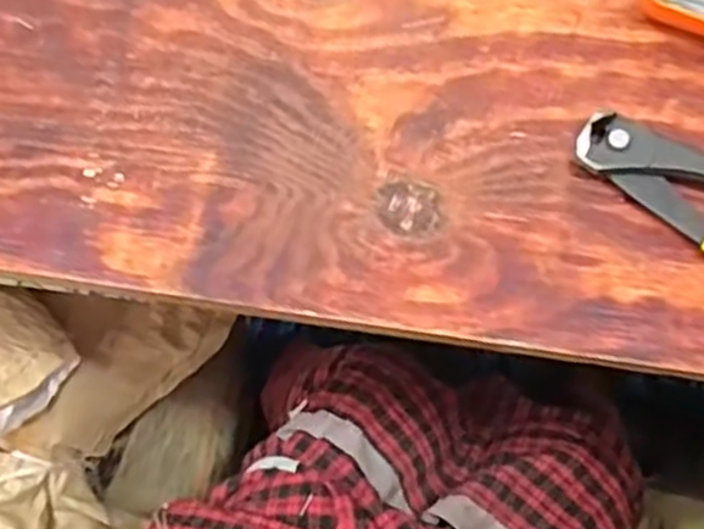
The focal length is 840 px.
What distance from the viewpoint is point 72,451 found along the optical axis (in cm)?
79.4

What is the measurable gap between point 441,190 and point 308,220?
63mm

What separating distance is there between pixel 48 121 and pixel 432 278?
20.6 cm

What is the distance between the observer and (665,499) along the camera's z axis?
83.1 cm

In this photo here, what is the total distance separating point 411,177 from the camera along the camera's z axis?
399 mm

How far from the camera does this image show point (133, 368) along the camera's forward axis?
29.72 inches

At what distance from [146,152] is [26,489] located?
50.9 cm

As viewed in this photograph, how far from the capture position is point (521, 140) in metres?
0.40

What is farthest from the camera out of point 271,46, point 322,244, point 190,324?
point 190,324

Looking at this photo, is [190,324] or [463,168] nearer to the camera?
[463,168]

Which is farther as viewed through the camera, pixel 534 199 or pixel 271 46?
pixel 271 46

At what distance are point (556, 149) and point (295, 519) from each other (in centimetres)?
28.8

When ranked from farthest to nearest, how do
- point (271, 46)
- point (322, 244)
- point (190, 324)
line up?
point (190, 324), point (271, 46), point (322, 244)

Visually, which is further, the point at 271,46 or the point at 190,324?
the point at 190,324

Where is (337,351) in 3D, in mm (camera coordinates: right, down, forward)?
(-11, 69, 661)

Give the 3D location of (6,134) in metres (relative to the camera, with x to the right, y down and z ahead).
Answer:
(-0.168, -0.062, 0.423)

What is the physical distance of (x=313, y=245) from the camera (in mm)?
389

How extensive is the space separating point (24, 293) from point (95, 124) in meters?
0.30

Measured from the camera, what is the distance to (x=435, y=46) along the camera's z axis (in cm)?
42.8

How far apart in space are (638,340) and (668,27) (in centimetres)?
16.2

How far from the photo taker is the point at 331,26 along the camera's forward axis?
1.424 ft

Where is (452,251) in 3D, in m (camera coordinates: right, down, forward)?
(0.046, -0.005, 0.385)

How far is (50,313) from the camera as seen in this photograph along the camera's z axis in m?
0.67
